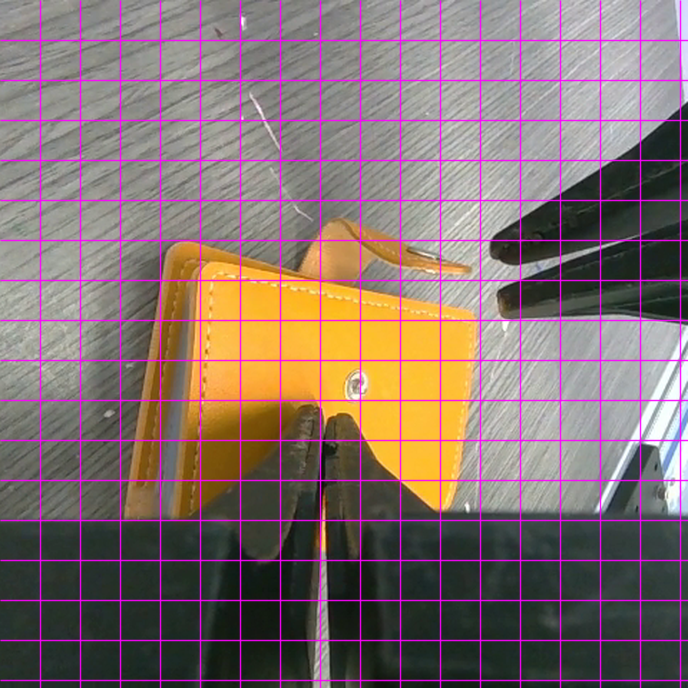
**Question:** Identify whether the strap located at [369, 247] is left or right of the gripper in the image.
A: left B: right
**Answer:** B

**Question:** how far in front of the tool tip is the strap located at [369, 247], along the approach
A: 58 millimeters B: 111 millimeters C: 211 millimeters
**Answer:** A

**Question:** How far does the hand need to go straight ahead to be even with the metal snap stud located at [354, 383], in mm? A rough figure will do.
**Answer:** 13 millimeters

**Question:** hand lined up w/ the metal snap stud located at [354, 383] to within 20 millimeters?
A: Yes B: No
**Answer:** A

